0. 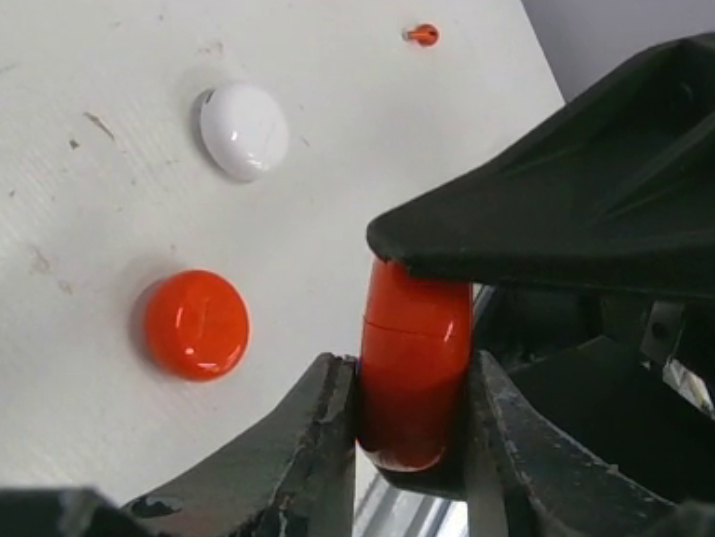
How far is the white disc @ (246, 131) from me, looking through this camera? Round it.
Relative to the camera, the white disc @ (246, 131) sits at a depth of 36 centimetres.
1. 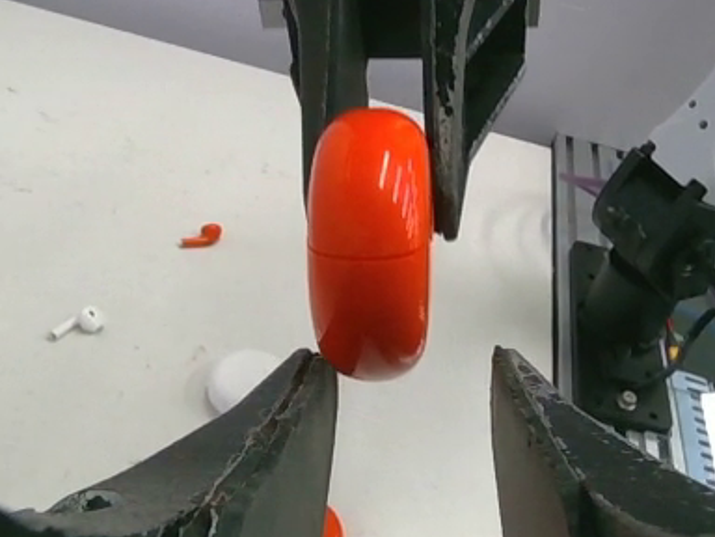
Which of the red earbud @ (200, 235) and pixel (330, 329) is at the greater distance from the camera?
Out of the red earbud @ (200, 235) and pixel (330, 329), the one further from the camera is the red earbud @ (200, 235).
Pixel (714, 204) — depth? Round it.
By my estimate, pixel (714, 204) is 45 centimetres from the camera.
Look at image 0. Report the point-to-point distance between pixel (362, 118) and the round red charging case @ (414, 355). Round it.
The 3D distance between pixel (362, 118) and the round red charging case @ (414, 355) comes to 35 centimetres.
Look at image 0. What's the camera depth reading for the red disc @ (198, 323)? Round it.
By my estimate, the red disc @ (198, 323) is 32 centimetres from the camera.
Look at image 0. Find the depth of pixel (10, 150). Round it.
Pixel (10, 150) lies at roughly 29 centimetres from the camera.
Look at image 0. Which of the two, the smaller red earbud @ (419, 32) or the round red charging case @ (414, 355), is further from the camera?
When the smaller red earbud @ (419, 32) and the round red charging case @ (414, 355) are compared by camera distance, the farther is the smaller red earbud.
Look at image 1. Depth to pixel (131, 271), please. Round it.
Pixel (131, 271) has a depth from the camera of 52 centimetres.
